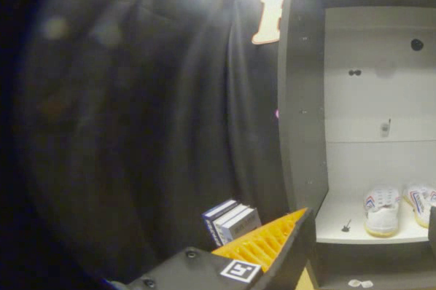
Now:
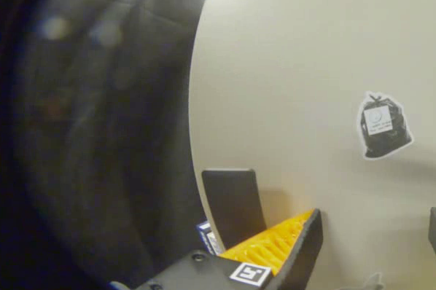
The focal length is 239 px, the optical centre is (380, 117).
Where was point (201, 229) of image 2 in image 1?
[207, 217]
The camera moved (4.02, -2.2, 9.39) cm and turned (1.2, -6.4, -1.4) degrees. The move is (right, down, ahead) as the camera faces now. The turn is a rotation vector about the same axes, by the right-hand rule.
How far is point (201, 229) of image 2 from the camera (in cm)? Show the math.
In image 1: (207, 217)
Lens distortion: too large to triangulate
Depth ~ 41.5 cm
